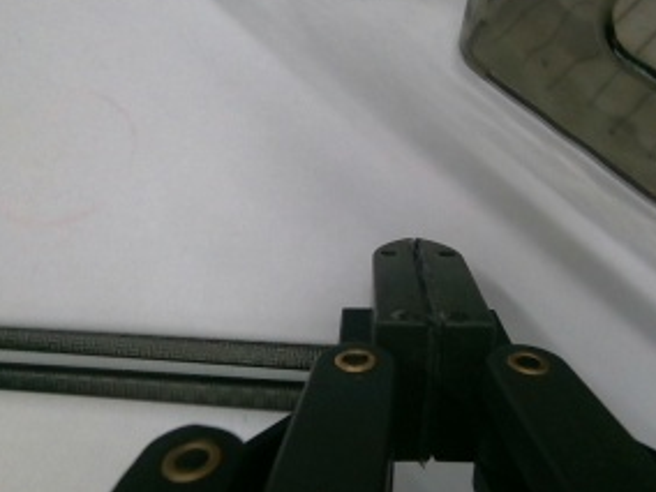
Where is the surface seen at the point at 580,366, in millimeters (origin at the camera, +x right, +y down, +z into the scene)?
(54, 26, 103)

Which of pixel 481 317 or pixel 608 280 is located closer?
pixel 481 317

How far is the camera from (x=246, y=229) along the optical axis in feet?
0.396

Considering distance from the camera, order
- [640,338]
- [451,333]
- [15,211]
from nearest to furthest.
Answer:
[451,333] < [640,338] < [15,211]

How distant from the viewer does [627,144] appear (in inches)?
4.33

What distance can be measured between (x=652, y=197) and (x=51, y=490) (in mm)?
147

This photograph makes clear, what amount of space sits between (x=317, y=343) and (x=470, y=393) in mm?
39

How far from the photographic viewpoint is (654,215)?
11.3cm

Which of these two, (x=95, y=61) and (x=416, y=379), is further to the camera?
(x=95, y=61)

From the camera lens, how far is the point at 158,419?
0.333 feet

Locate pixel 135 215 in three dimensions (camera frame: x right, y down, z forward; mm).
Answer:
(-46, -7, 125)

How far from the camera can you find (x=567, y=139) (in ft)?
0.400

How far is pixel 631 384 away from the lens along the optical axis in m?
0.101

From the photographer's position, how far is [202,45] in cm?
14.1

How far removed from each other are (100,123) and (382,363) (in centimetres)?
10.7

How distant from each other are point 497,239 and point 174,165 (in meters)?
0.081

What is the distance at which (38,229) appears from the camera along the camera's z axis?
12.5 cm

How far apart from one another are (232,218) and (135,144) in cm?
3.4

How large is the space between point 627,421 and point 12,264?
141 mm

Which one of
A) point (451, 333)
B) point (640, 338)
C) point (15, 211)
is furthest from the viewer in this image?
point (15, 211)

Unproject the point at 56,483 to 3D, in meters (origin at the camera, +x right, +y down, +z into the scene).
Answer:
(-0.055, 0.048, 0.105)

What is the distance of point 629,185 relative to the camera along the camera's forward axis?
117mm

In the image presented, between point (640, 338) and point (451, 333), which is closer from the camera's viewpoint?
point (451, 333)
